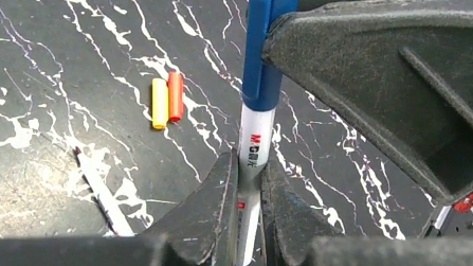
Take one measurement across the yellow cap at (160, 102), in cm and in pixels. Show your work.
Physical span ~ 4.3 cm
Opposite edges: (160, 78), (160, 128)
Span in the image = 128 - 78 = 50 px
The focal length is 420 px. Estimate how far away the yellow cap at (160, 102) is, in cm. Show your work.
Distance from the camera = focal length * physical span / span in the image = 420 * 4.3 / 50 = 36.1 cm
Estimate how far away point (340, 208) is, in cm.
42.9
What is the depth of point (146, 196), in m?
0.320
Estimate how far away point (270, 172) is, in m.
0.127
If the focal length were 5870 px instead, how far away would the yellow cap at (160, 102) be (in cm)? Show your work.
Distance from the camera = focal length * physical span / span in the image = 5870 * 4.3 / 50 = 504.8 cm
